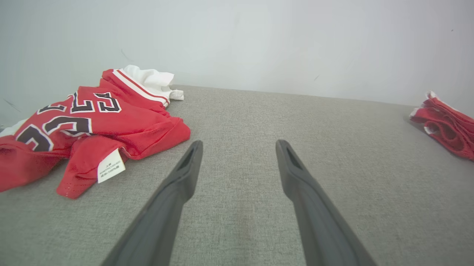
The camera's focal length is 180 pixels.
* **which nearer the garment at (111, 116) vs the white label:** the white label
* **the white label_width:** 2.7 cm
